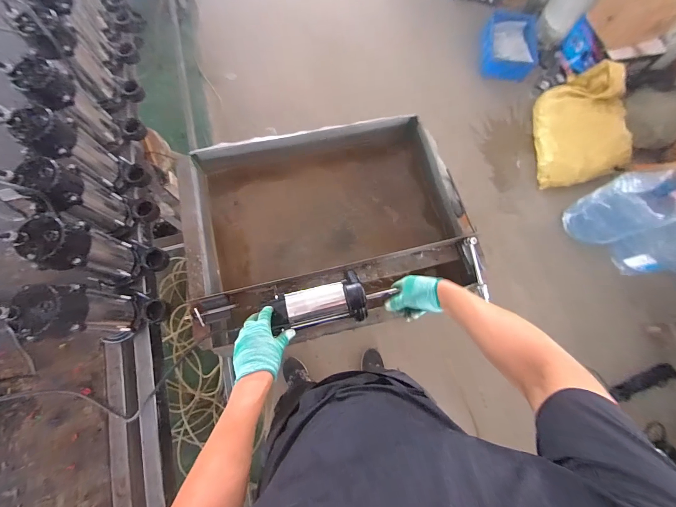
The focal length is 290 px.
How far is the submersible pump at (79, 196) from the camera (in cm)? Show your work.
Opposite edges: (18, 165), (149, 223)
True size ≈ 32.2 cm
Apparent size = √((149 - 18)² + (223 - 165)²) = 143 px
Depth = focal length · true size / apparent size = 290 · 32.2 / 143 = 65.3 cm
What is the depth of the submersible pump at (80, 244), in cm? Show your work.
Opposite edges: (11, 232), (160, 271)
True size ≈ 33.1 cm
Apparent size = √((160 - 11)² + (271 - 232)²) = 154 px
Depth = focal length · true size / apparent size = 290 · 33.1 / 154 = 62.3 cm
